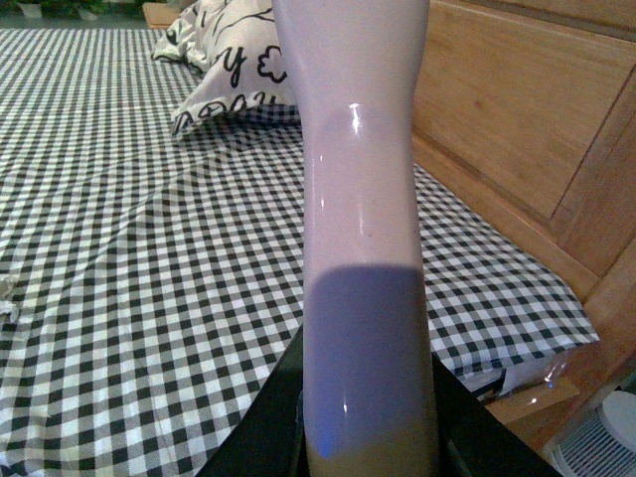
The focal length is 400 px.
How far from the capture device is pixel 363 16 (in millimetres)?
89

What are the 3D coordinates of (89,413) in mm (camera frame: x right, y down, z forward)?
(-172, 128, 295)

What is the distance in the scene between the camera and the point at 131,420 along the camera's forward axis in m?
0.294

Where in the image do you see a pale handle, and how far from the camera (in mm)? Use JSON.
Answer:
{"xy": [360, 238], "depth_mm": 73}

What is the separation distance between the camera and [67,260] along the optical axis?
0.421 metres

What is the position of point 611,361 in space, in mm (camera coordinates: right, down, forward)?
(309, 125, 413)

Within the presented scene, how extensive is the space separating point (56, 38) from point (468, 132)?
1.178m

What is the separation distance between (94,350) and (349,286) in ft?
1.123

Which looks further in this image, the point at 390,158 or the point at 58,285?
the point at 58,285

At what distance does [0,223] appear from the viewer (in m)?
0.463

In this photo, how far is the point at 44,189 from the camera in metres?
0.527

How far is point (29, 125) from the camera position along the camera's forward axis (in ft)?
2.205

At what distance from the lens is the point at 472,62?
0.565m

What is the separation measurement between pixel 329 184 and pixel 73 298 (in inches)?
15.31

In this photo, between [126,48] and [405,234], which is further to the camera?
[126,48]

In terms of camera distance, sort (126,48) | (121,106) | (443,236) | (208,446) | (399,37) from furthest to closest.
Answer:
(126,48), (121,106), (443,236), (208,446), (399,37)

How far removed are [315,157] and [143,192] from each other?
51.3 cm

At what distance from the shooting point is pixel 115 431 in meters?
0.287
